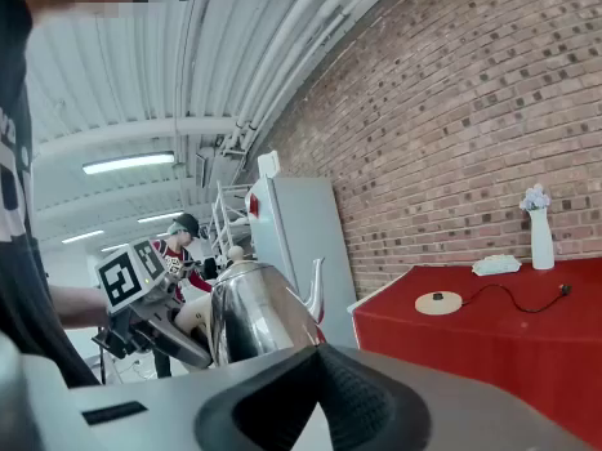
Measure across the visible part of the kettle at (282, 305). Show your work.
Real size ~ 14.9 cm
Edges: (211, 306), (322, 305)
Size in the image = sqrt((322 - 211)**2 + (306 - 305)**2) = 111 px
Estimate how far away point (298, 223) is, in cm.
130.5
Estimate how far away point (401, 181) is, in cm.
107.7
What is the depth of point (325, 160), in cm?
158.0
